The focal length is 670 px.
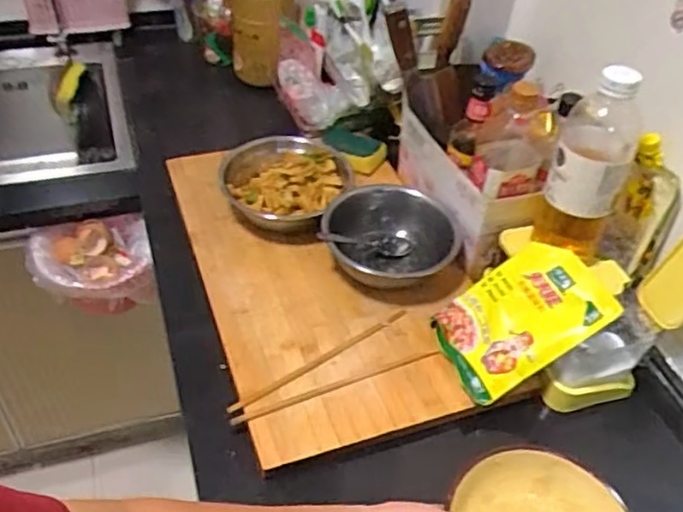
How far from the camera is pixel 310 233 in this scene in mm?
911

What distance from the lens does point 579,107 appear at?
0.745m

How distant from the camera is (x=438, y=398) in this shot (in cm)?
73.6

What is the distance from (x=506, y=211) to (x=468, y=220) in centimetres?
5.0

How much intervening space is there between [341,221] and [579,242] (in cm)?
30.7

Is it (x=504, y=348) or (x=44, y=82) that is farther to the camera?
(x=44, y=82)

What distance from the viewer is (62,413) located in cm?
124.9

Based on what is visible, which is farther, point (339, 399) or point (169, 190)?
point (169, 190)

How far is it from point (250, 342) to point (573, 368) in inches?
14.68

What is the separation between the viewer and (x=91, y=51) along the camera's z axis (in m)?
1.255

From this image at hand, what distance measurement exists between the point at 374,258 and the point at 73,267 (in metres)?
0.442

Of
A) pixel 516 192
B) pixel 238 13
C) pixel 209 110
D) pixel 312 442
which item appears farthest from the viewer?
pixel 209 110

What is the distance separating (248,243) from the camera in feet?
2.998

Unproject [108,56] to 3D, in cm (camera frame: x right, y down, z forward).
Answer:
(-43.9, -37.4, 125.1)

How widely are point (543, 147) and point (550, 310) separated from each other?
0.213m

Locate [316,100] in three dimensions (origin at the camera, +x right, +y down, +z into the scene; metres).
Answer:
(-0.041, -0.252, 1.077)

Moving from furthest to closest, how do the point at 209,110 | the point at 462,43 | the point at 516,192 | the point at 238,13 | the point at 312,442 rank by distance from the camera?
the point at 209,110 > the point at 238,13 > the point at 462,43 > the point at 516,192 > the point at 312,442

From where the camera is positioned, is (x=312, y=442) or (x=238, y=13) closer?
(x=312, y=442)

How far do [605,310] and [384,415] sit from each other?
26.5cm

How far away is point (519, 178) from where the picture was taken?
81.0 cm

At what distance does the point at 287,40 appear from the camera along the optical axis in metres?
1.133

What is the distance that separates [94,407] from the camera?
49.11 inches

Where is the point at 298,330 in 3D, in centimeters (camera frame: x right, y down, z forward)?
(-5.3, 9.1, 81.0)
